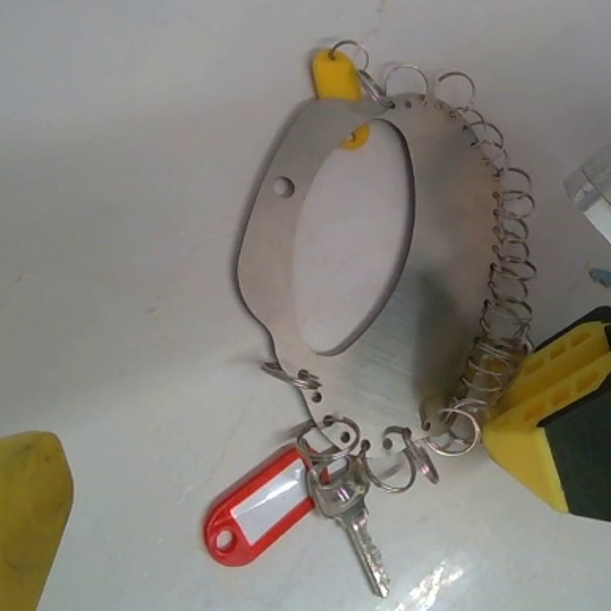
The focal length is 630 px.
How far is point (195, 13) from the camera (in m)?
0.26
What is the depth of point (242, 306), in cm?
23.3
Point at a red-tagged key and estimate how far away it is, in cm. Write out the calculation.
Location: (276, 516)
Edges: (208, 550), (304, 475)
Span in pixels = sqrt((304 - 208)^2 + (550 - 475)^2) = 122 px
Physical span: about 4.0 cm
Depth = focal length * physical span / span in pixels = 630 * 4.0 / 122 = 20.7 cm
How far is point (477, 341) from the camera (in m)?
0.28
